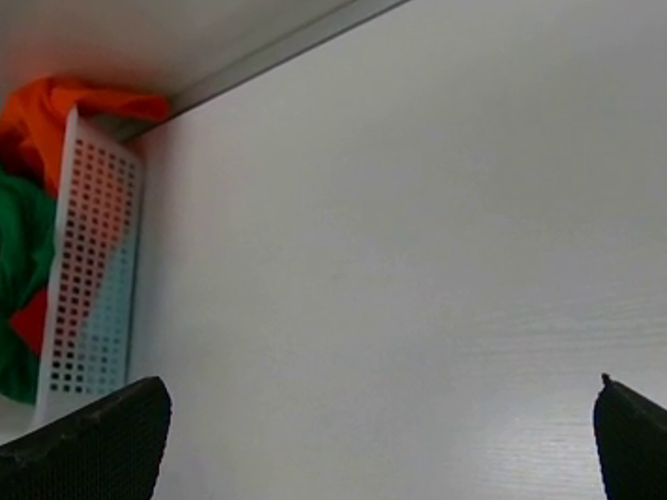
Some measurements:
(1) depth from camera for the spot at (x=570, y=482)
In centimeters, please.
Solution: Somewhere near 40.9 centimeters.
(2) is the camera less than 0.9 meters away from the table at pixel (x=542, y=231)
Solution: Yes
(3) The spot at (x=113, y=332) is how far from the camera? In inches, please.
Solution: 30.1 inches.
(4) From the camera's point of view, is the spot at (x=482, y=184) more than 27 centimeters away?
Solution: Yes
